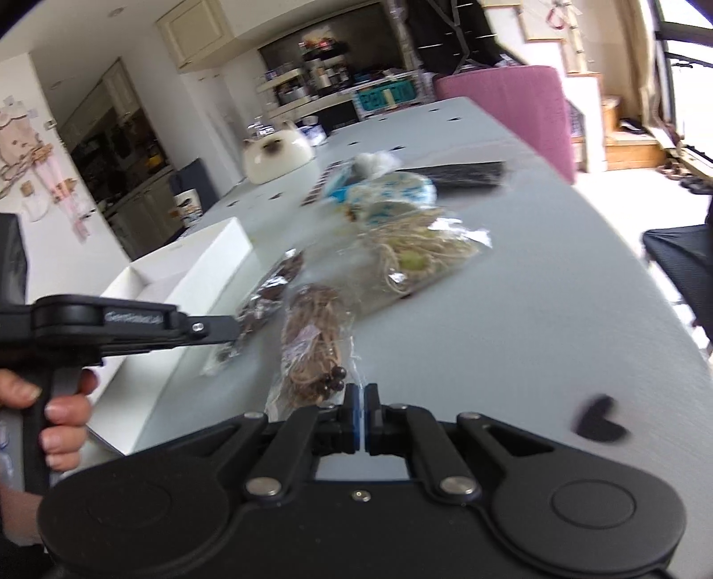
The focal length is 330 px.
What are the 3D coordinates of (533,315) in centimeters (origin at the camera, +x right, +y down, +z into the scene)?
(10.6, 0.4, 18.7)

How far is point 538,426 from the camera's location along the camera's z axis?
136mm

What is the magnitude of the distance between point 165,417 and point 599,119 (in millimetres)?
2440

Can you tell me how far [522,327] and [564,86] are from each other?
2088 mm

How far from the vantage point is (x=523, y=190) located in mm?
311

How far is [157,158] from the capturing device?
2046 mm

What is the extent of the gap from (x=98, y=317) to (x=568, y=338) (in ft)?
0.790

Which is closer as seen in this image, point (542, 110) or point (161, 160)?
point (542, 110)

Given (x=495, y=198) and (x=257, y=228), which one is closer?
(x=495, y=198)

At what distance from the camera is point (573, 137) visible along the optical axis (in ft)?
5.183

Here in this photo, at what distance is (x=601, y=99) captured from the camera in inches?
53.42

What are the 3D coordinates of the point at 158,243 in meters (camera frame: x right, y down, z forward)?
(-1.829, -0.582, 2.529)

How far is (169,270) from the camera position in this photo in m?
0.470

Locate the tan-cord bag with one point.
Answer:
(314, 343)

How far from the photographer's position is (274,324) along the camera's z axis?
0.269 meters

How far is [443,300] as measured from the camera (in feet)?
0.743

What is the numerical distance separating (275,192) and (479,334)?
21.84 inches

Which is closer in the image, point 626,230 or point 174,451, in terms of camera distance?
point 174,451
